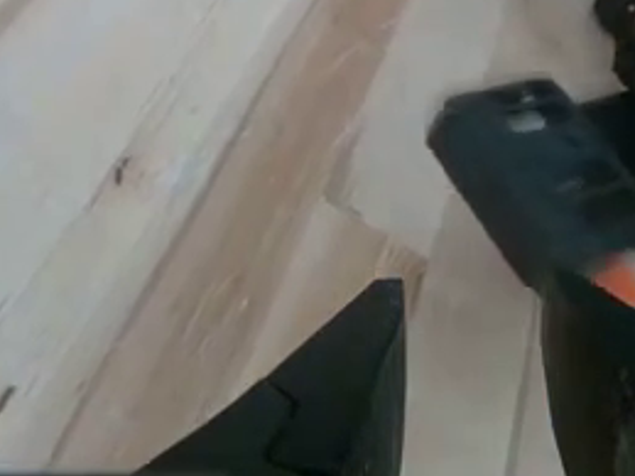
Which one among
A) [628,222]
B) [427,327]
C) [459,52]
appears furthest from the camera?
[459,52]

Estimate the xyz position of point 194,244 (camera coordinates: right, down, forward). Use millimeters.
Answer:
(-36, 1, 244)

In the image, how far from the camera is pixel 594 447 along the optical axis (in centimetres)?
8.5

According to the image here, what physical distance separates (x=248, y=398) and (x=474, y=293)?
0.214 metres

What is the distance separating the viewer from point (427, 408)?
9.81 inches

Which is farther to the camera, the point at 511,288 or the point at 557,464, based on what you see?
the point at 511,288

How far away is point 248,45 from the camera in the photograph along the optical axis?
0.291 meters

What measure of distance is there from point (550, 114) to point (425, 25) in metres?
0.151

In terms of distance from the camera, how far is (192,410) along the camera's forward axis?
22.0 centimetres

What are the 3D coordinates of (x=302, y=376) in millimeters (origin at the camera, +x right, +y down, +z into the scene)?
(-1, 13, 76)

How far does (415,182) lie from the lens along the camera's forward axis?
0.291 m

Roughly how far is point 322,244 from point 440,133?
8.0 centimetres

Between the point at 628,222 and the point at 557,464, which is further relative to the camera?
the point at 557,464

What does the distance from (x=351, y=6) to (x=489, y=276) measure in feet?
0.415

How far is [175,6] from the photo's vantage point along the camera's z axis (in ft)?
0.937

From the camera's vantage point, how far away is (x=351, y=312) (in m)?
0.094

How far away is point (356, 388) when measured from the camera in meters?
0.073

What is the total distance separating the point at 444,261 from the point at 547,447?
7.1 cm

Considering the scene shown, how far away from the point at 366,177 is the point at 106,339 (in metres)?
0.107

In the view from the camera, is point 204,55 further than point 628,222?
Yes

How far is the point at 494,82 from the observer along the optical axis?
13.37 inches

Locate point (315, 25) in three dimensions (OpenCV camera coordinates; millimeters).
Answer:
(0, -84, 310)

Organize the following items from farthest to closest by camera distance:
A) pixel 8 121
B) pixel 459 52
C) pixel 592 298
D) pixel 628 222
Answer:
1. pixel 459 52
2. pixel 8 121
3. pixel 628 222
4. pixel 592 298
